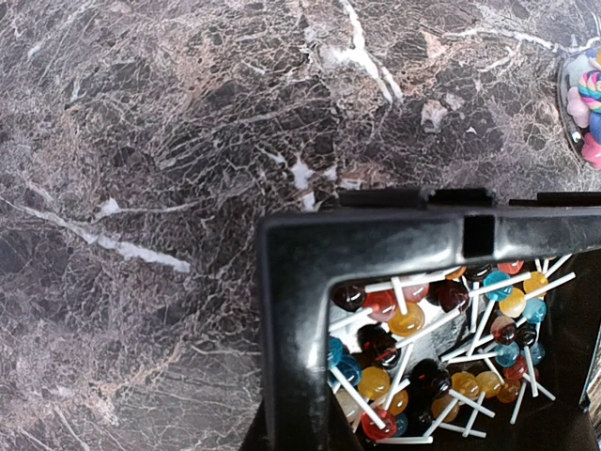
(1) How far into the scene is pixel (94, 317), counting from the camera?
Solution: 11.9 centimeters.
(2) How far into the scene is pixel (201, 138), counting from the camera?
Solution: 11.9 centimeters.
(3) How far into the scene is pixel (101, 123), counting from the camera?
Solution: 11.3 centimeters.
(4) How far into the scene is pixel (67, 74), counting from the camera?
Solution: 10.9 centimeters.
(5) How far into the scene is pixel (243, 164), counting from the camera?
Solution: 12.2 centimeters.
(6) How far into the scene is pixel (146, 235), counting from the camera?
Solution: 12.0 centimeters.
